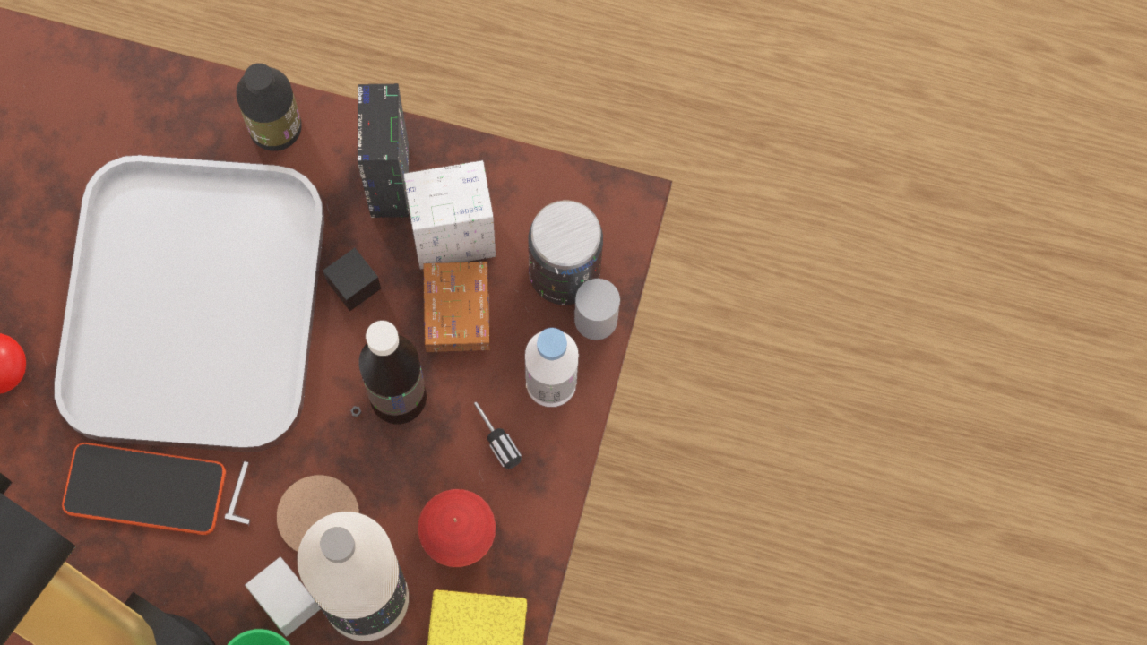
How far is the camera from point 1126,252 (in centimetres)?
306.3

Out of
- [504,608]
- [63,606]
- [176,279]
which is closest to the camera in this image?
[63,606]

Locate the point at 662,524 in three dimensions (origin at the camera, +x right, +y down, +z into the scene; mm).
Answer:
(130, 294, 2931)

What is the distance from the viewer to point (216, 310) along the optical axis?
2.158 metres

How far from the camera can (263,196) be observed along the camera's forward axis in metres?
2.196

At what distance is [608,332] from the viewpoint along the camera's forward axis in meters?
2.148

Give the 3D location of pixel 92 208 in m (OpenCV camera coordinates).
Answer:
(-0.523, -0.124, 2.189)

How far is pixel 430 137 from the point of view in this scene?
7.290 feet

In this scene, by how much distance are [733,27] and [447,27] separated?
448mm

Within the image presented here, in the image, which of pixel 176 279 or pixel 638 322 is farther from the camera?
pixel 638 322

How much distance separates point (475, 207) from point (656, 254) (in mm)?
1013

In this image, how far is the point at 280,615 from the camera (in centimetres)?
201.6

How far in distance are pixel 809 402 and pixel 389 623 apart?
44.16 inches

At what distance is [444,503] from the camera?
6.679 ft

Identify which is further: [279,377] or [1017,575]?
[1017,575]

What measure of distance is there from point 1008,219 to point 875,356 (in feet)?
1.006

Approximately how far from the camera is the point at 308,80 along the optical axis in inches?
122.96

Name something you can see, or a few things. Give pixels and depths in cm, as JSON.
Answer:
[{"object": "block", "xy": [282, 597], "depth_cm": 202.2}, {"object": "screwdriver", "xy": [501, 444], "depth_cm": 210.2}]
